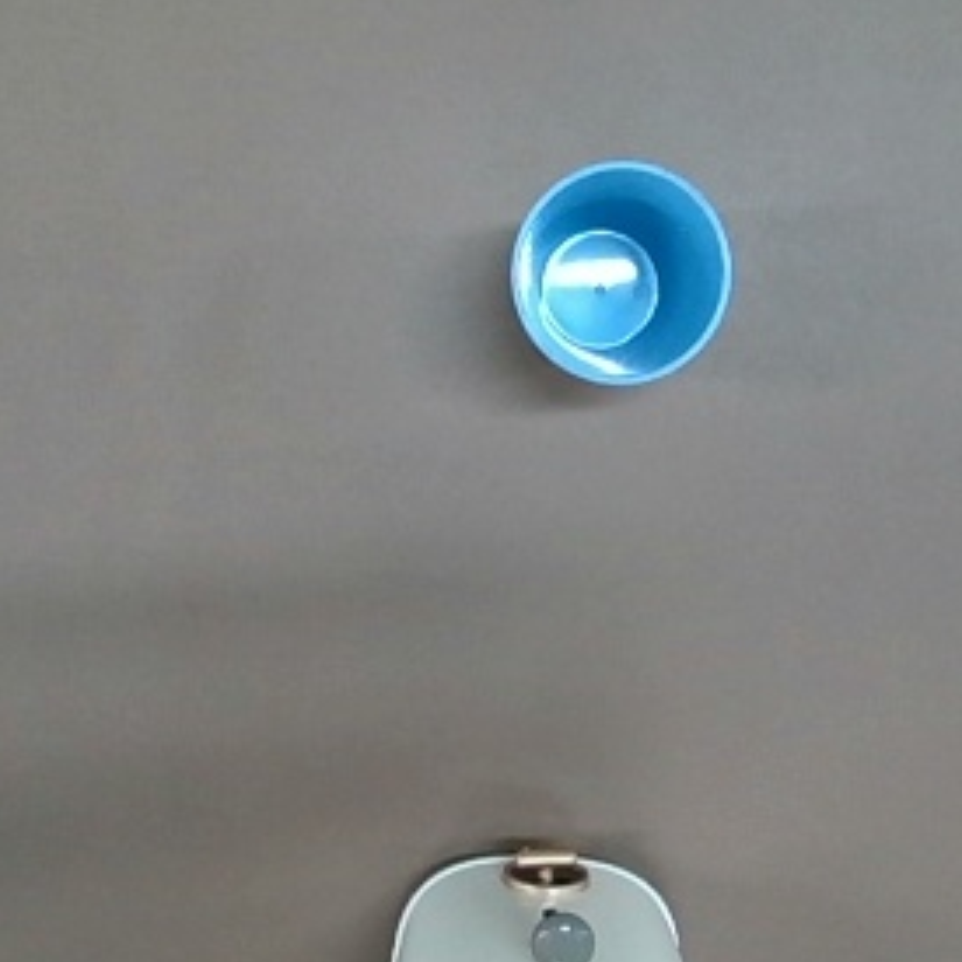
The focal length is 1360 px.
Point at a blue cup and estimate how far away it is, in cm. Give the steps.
Location: (620, 267)
Endpoints: (620, 162), (620, 383)
Apparent size = 383 − 162 = 221 px
Actual size ≈ 9.2 cm
Distance from the camera = focal length × actual size / apparent size = 1360 × 9.2 / 221 = 56.6 cm
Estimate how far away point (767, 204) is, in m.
0.612
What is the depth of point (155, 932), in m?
0.668
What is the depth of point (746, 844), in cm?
66.1
